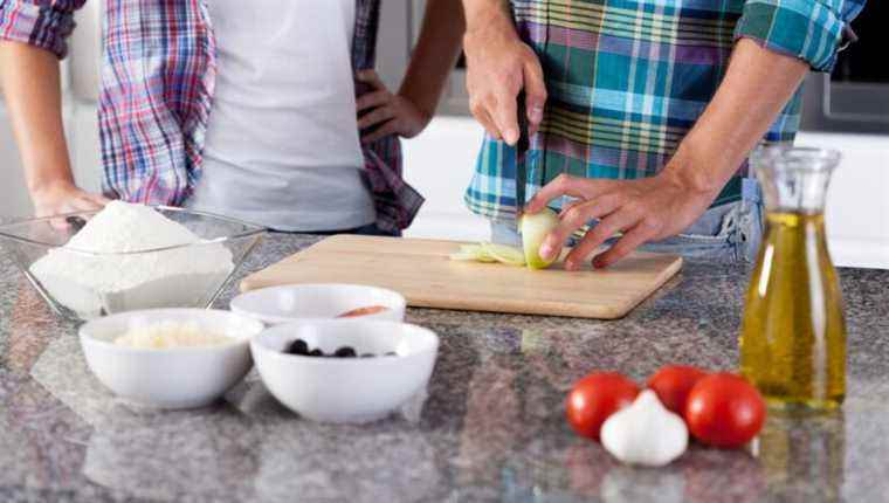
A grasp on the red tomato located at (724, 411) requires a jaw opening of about 0.06 m.
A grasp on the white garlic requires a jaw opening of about 0.06 m.
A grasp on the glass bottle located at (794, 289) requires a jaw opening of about 0.07 m.
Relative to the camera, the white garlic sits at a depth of 1.43 m.
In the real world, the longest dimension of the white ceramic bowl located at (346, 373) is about 0.13 m.
